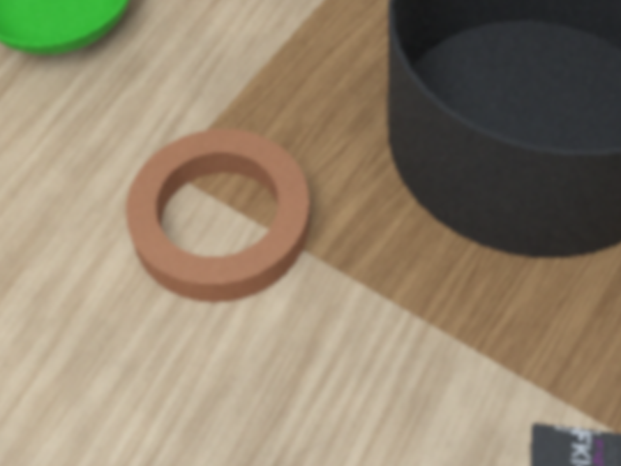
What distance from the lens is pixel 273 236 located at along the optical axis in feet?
2.13

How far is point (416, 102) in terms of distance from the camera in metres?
0.60

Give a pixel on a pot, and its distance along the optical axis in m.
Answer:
[550, 56], 0.739 m

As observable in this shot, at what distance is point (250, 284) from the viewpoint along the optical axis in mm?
643

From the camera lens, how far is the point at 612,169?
0.58 metres

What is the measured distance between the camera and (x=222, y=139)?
686 mm

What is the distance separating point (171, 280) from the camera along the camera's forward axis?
64.2 cm

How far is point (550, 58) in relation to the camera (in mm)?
738

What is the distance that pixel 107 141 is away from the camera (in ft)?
2.36
